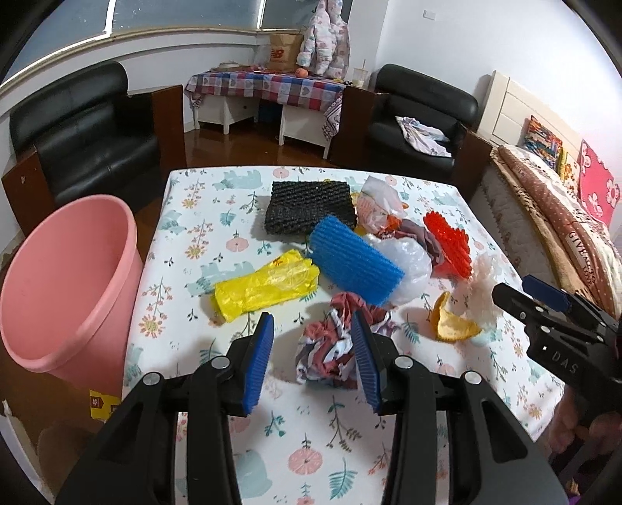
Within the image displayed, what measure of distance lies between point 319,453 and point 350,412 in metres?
0.039

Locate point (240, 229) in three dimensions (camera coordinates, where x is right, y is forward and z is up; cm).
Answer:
(-7.9, 25.8, 3.0)

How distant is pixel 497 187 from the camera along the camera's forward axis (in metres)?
0.887

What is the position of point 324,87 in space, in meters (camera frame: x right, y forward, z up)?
(0.078, 1.189, 1.020)

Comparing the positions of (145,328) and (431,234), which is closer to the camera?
(145,328)

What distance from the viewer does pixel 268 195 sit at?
308 millimetres

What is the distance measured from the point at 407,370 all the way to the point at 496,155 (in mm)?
1577

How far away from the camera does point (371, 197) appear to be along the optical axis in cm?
23.1

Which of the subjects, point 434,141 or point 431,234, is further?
point 434,141

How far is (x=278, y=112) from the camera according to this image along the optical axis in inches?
74.57

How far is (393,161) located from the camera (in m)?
1.257

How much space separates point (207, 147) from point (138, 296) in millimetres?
1696

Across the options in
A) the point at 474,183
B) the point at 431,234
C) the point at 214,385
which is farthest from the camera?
the point at 474,183

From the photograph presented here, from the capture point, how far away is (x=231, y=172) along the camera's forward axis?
0.318m

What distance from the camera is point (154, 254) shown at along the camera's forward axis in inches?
7.96

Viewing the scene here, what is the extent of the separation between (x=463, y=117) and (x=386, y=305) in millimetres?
1822

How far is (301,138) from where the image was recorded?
154.8cm
